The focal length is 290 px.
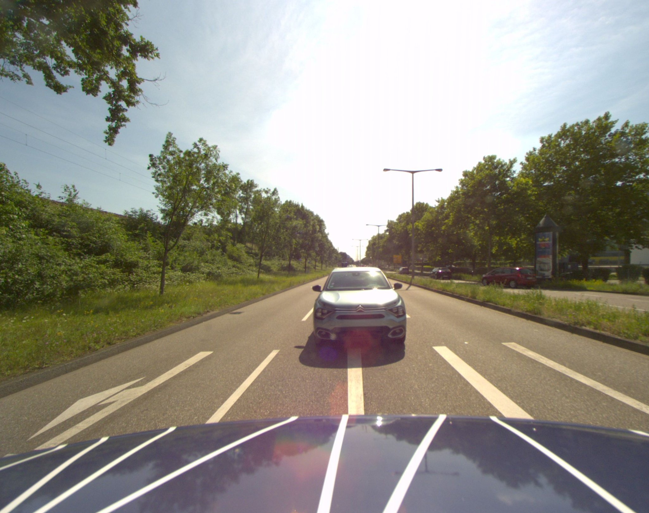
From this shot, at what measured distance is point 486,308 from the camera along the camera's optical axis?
9208 millimetres

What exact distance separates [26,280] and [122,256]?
19.1 feet

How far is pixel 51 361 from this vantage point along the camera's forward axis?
5008 mm

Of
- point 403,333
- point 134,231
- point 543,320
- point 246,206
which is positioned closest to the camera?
point 403,333

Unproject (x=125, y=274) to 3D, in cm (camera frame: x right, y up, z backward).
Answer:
(-1013, -99, -1553)

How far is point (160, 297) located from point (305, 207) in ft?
98.5

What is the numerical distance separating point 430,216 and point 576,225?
1999 cm

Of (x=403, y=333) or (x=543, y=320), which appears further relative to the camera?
(x=543, y=320)

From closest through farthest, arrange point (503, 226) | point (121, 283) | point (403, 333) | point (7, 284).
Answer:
point (403, 333) < point (7, 284) < point (121, 283) < point (503, 226)

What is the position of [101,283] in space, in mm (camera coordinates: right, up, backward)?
(-9684, -1236, -13326)

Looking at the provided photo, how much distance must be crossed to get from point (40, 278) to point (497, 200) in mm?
33564

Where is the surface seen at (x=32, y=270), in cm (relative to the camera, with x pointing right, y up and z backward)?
(-1062, -56, -1138)

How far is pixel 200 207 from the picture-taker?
16313mm

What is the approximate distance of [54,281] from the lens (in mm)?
12640

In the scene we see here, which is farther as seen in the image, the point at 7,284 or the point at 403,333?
the point at 7,284

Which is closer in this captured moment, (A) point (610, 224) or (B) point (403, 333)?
(B) point (403, 333)

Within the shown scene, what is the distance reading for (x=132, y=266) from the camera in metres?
15.8

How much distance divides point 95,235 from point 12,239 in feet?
13.3

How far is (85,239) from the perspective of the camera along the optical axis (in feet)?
52.0

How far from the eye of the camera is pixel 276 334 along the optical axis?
293 inches

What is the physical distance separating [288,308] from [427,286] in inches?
380

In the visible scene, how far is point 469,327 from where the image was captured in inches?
278

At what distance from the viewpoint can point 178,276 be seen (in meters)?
18.8
